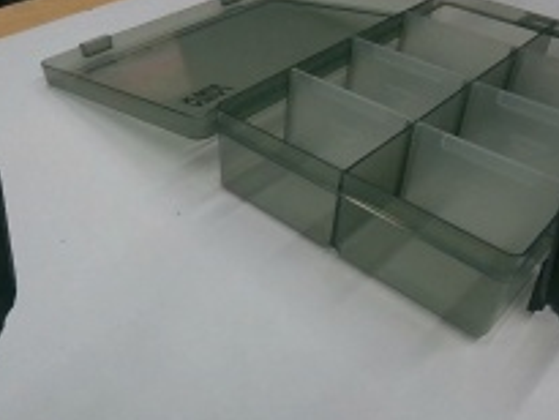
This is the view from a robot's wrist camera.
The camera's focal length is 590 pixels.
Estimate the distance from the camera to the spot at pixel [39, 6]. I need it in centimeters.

46.7 cm

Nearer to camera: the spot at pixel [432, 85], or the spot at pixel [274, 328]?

The spot at pixel [274, 328]

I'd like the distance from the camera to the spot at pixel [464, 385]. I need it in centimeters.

19.4 cm

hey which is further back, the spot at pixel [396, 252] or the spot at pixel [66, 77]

The spot at pixel [66, 77]

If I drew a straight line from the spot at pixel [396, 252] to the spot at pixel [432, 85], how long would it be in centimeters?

10.4 cm

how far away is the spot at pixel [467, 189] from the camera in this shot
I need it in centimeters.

23.6 cm

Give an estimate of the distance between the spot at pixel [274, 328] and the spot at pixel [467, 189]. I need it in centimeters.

9.4 cm

